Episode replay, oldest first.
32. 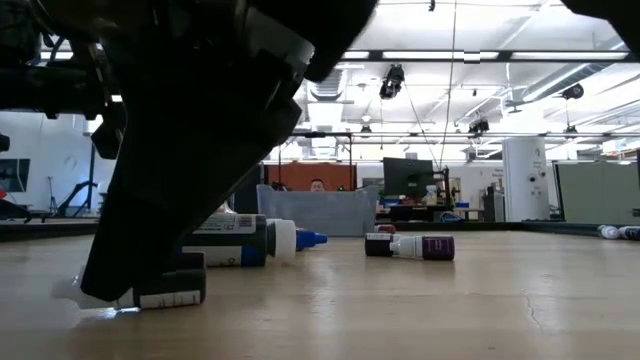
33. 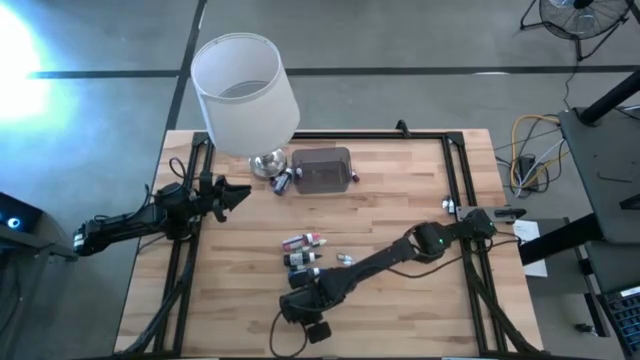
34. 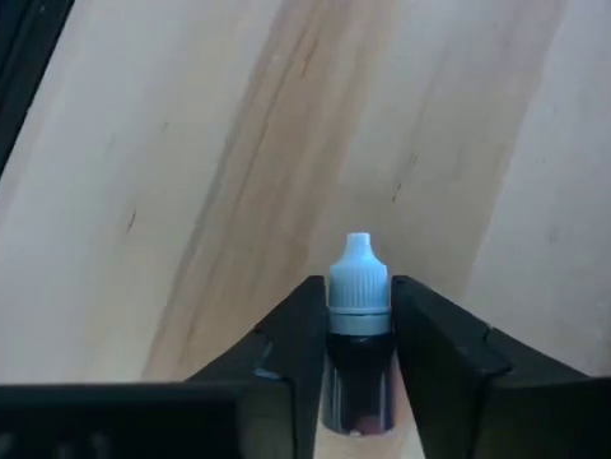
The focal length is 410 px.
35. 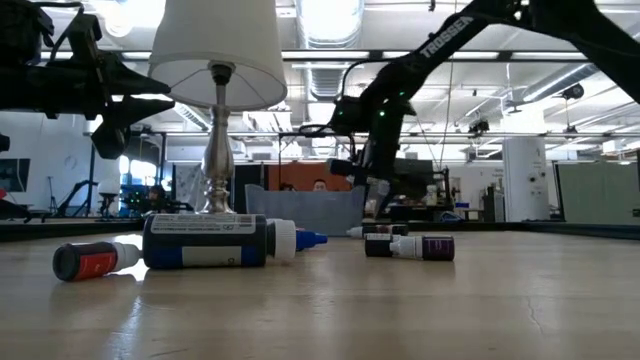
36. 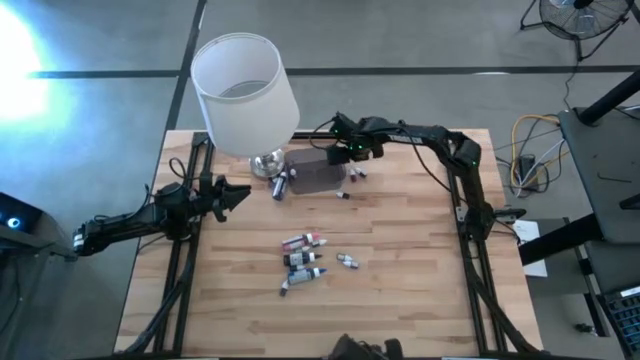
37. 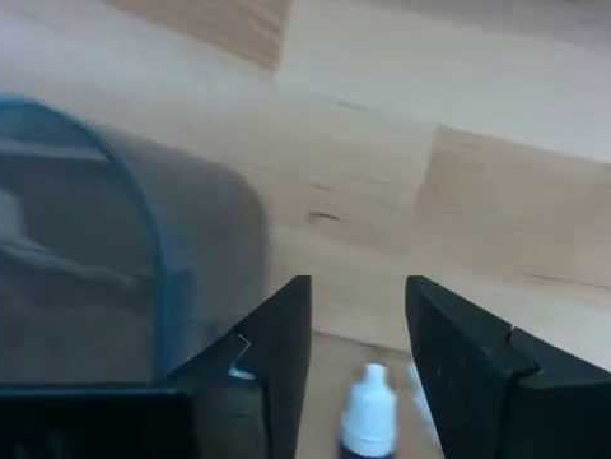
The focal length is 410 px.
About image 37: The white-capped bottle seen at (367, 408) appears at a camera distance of 13.5 cm.
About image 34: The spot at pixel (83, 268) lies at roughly 12.0 cm from the camera.
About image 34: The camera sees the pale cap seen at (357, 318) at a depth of 9.2 cm.
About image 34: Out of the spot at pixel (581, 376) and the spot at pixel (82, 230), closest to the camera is the spot at pixel (581, 376).
